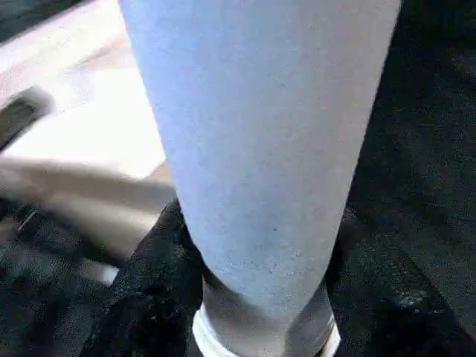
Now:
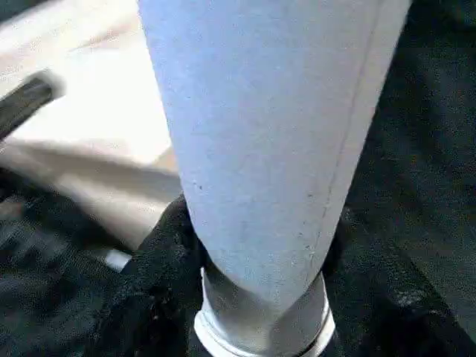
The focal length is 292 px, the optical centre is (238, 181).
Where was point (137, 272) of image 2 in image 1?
on the gripper
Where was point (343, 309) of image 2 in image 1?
on the gripper
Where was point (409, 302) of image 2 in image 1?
on the gripper
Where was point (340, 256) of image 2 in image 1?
on the gripper
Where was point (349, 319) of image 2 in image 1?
on the gripper
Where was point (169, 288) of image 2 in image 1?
on the gripper
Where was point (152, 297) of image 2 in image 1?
on the gripper
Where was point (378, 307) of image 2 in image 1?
on the gripper
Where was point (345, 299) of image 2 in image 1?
on the gripper
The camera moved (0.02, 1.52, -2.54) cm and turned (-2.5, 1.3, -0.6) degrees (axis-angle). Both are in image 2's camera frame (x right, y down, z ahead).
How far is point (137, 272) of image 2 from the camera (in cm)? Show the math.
In image 1: it moves with the camera, so can't triangulate
Depth: about 6.9 cm
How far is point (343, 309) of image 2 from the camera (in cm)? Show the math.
In image 1: it moves with the camera, so can't triangulate
Depth: about 7.9 cm
